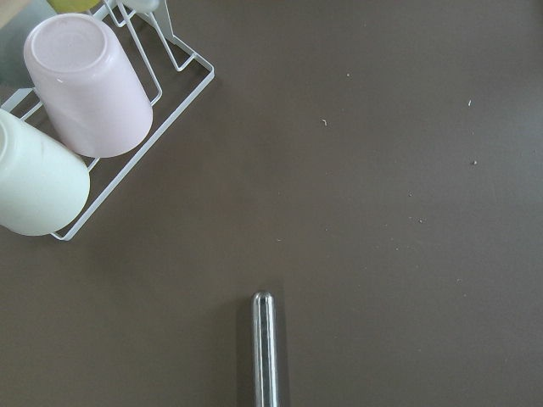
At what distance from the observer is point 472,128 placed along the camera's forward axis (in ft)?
1.488

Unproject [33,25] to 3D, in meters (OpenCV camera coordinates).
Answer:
(-0.167, -0.127, 0.275)

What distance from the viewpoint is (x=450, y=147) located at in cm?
44.6

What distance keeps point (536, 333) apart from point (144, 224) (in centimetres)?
43.0

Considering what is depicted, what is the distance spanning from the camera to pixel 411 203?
42.9 centimetres

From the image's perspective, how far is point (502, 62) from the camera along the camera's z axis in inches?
18.64

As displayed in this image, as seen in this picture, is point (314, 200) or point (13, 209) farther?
point (314, 200)

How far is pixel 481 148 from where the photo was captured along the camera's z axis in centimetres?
45.1

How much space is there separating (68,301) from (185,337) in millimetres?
114

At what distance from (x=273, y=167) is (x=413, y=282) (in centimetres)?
19.1

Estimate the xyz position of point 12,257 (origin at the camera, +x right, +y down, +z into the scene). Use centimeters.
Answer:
(-24.4, 4.8, 36.9)

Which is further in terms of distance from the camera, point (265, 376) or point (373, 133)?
point (373, 133)

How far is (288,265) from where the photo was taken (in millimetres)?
401

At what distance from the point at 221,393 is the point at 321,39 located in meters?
0.388

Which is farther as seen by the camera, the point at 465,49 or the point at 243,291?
the point at 465,49

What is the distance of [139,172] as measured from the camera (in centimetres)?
39.7

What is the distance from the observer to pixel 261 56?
1.425ft

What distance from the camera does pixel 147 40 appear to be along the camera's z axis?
16.47 inches

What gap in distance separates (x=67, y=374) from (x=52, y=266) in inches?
3.92

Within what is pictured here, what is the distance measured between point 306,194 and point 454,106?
0.206 m

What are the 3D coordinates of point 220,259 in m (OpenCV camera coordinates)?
(-0.052, 0.053, 0.394)

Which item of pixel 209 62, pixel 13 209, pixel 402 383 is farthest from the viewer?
pixel 209 62

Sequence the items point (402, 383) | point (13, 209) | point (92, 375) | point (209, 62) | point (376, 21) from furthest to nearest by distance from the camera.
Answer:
point (376, 21) → point (209, 62) → point (402, 383) → point (92, 375) → point (13, 209)
